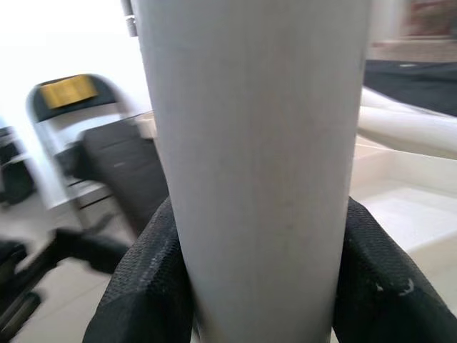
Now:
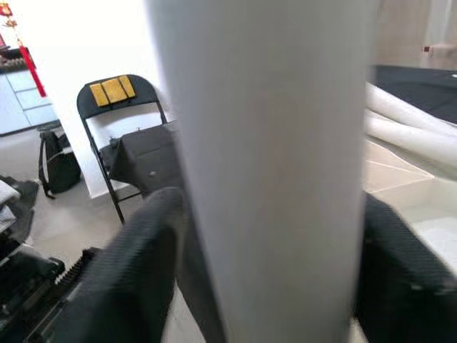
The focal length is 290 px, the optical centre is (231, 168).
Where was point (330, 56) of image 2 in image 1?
out of view
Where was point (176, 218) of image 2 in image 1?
on the gripper
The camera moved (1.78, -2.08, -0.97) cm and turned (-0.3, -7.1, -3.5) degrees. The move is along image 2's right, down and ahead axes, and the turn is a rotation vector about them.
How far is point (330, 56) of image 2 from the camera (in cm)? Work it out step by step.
Same point in image 1: out of view, so can't triangulate
Depth ≈ 5.4 cm
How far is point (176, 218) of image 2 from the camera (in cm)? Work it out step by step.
Same point in image 1: it moves with the camera, so can't triangulate
Depth ≈ 8.1 cm
